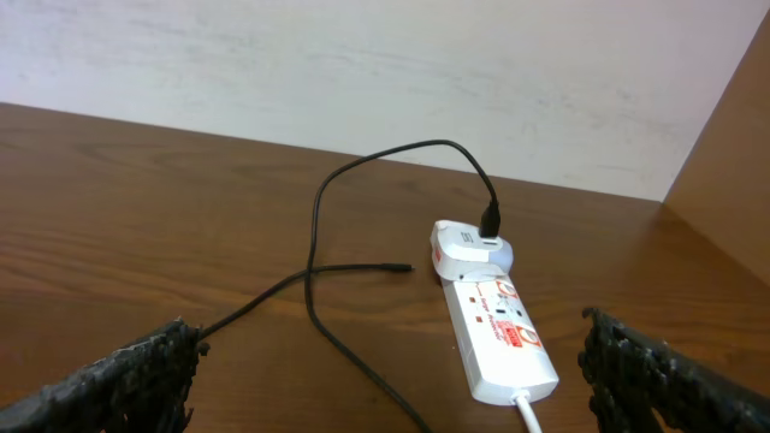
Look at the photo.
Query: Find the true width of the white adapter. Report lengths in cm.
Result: 7.0
